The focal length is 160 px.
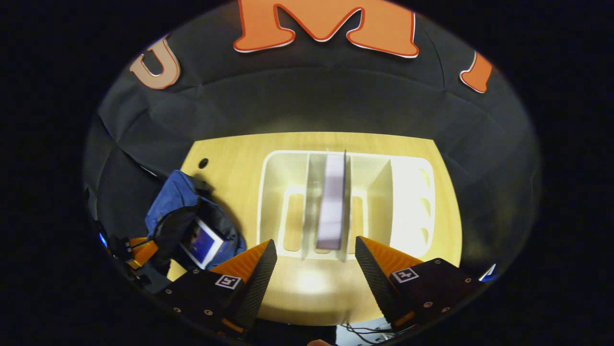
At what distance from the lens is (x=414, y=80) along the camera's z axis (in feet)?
0.720

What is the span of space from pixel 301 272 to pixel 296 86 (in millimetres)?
525

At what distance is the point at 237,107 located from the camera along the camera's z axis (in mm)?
384

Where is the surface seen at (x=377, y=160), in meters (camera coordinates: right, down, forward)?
(0.137, -0.038, 0.283)

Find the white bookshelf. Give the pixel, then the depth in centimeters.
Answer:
(410, 202), 25.0 centimeters

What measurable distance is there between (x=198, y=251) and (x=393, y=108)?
0.746 metres

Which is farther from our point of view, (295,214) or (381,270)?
(295,214)

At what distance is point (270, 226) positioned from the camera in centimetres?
33.1

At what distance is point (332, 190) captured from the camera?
19.8 cm

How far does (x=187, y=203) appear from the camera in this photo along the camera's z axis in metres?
0.349

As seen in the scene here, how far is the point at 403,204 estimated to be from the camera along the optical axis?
9.82 inches

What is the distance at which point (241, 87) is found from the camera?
0.988ft

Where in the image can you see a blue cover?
(201, 241)

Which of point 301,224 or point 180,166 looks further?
point 180,166

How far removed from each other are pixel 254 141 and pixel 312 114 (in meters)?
0.260

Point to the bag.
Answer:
(175, 202)

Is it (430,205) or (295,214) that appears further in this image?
(295,214)

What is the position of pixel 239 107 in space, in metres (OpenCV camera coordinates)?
(-0.210, -0.238, 0.385)

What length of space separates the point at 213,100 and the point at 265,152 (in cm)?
27.8

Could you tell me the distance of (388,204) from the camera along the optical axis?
0.892ft
